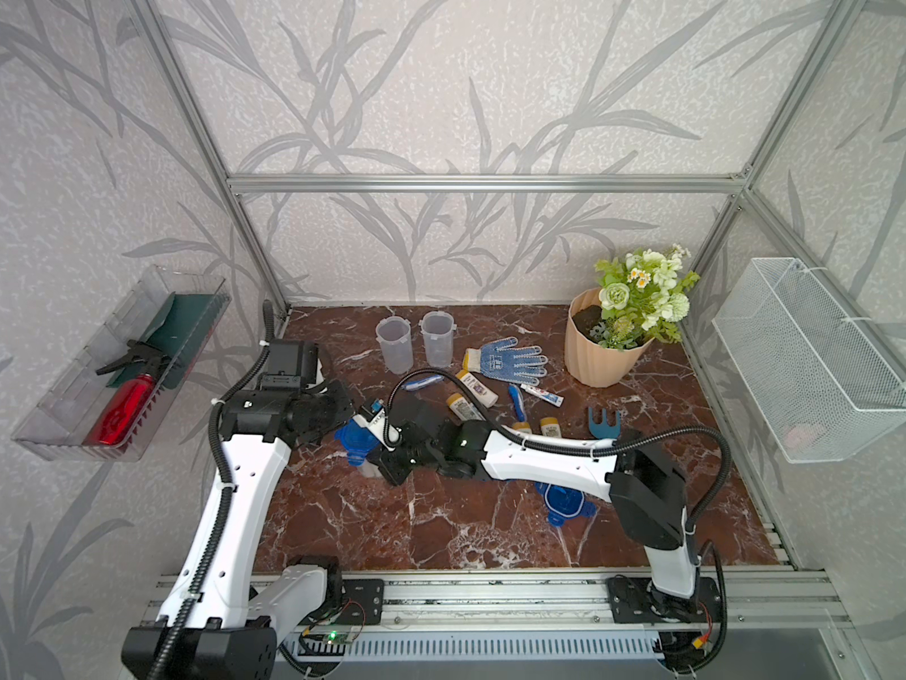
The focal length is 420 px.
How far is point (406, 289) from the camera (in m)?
1.234
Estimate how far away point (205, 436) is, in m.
0.915
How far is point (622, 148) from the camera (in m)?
0.925
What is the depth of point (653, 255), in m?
0.867
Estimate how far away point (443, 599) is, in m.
0.766
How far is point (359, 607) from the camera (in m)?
0.734
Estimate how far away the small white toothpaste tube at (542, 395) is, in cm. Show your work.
Opposite edges: (520, 387), (564, 403)
True size: about 11.4 cm
Apparent size = sqrt((564 - 520)^2 + (403 - 387)^2) = 47 px
Distance = focal length * true size / apparent size = 420 * 11.4 / 47 = 101.9 cm
